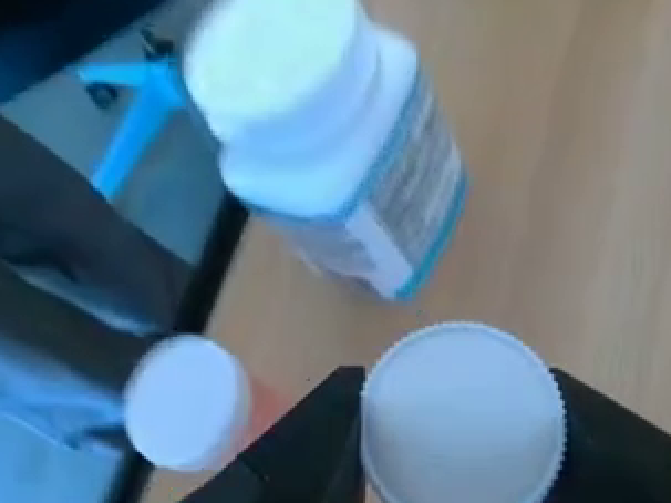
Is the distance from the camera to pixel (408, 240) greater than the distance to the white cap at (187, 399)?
yes

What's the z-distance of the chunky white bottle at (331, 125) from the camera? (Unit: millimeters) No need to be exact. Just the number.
147

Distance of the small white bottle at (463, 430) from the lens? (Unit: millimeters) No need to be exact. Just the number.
83

